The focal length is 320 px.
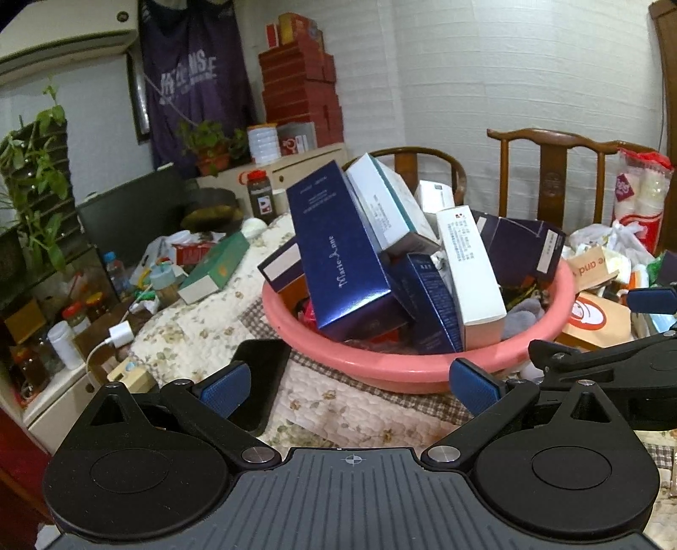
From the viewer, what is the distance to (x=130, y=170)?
1178 mm

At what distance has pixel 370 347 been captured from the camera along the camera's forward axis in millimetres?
253

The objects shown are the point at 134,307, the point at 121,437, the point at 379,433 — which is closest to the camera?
the point at 121,437

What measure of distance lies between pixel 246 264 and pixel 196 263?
0.523ft

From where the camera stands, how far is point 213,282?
1.489 ft

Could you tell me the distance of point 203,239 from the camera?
0.952m

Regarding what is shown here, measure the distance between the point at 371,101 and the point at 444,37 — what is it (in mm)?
523

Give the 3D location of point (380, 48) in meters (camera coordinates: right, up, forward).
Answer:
(0.146, 1.189, 1.257)

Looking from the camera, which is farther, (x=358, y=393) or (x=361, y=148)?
(x=361, y=148)

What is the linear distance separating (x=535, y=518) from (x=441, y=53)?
5.323 ft

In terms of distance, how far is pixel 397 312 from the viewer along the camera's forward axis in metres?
0.228

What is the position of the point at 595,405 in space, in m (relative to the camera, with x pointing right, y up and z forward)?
(0.072, -0.035, 0.068)

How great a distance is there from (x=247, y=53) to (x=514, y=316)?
198.5cm

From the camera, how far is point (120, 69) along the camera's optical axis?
3.113 feet

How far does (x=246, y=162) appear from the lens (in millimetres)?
1286

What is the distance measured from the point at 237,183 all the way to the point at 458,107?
3.463 ft

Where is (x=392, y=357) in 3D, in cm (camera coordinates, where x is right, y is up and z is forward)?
(2.9, -5.1, 22.1)

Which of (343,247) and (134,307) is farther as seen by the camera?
(134,307)

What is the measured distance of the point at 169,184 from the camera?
1.065 m

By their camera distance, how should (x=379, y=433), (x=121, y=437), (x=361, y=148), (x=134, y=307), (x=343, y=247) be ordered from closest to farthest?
(x=121, y=437) → (x=343, y=247) → (x=379, y=433) → (x=134, y=307) → (x=361, y=148)

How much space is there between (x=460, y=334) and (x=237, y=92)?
1783mm

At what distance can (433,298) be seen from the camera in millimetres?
253
